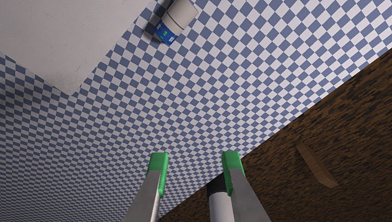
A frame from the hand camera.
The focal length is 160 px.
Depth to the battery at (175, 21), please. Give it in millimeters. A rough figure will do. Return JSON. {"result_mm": 216}
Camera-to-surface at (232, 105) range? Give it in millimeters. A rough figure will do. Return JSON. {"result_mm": 338}
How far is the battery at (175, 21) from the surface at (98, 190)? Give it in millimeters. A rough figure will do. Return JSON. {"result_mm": 589}
